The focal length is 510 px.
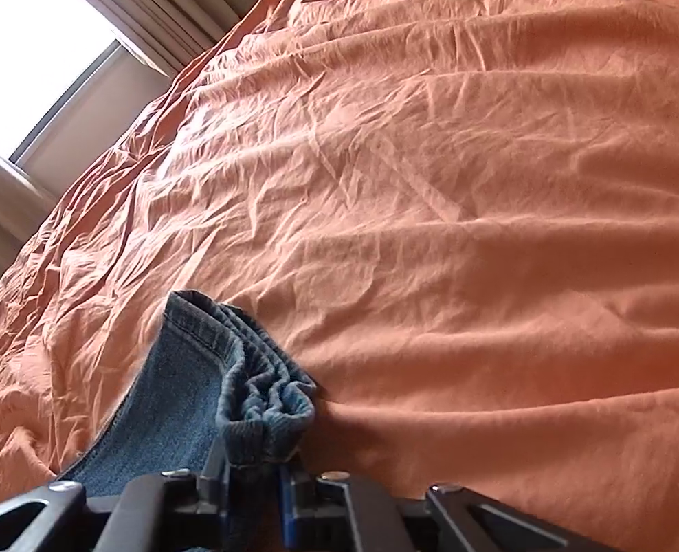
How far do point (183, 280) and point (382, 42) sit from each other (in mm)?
223

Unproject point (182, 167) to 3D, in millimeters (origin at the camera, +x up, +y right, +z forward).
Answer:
(119, -165, 524)

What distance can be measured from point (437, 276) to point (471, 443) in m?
0.073

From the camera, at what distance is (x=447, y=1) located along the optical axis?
1.095ft

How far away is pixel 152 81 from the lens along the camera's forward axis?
1.584 m

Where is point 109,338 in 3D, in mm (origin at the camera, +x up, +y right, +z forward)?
(-44, -168, 347)

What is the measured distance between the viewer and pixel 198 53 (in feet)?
4.920

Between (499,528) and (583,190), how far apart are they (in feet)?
0.462

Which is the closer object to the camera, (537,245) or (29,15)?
(537,245)

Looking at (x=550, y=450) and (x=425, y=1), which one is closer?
(x=550, y=450)

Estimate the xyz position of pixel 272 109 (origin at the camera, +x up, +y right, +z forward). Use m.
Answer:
(0.146, -0.055, 0.430)

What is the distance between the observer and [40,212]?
140.3 cm

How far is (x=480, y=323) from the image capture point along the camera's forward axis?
17.4 cm

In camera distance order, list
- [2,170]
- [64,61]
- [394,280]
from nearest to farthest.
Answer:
[394,280] < [2,170] < [64,61]

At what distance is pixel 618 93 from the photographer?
0.190 metres

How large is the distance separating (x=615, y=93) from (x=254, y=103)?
37.4 centimetres

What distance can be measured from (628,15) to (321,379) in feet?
0.736

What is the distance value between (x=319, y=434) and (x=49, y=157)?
1668 mm

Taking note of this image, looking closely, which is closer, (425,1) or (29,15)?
(425,1)

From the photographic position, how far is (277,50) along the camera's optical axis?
0.523m

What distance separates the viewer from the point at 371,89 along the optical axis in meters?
0.330

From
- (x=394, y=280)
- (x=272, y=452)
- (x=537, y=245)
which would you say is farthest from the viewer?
(x=394, y=280)

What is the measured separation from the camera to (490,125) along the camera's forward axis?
0.756 ft
